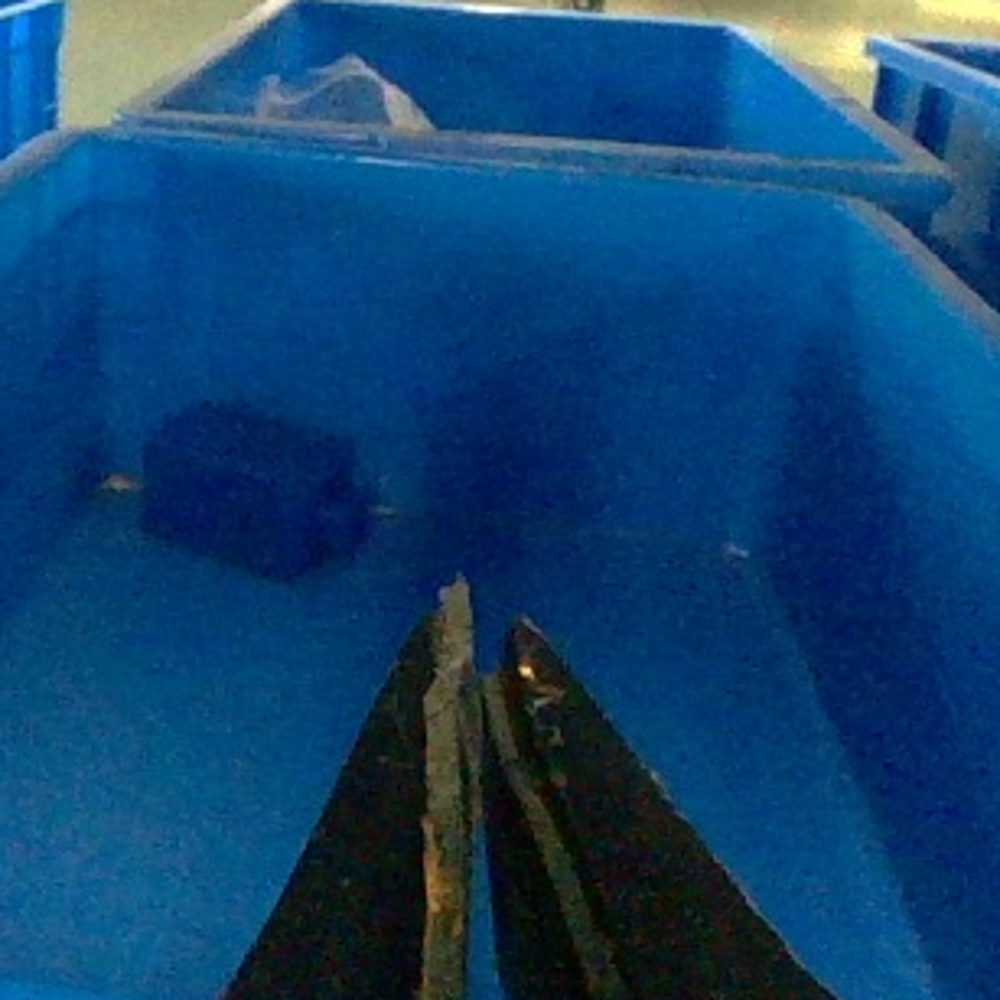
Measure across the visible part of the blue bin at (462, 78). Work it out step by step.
True size ≈ 35.7 cm
Opposite edges: (212, 47), (894, 133)
Size in the image = √((894 − 212)² + (133 − 47)²) = 687 px
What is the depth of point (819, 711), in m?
0.450
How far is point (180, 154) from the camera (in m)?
0.528
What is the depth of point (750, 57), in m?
0.874
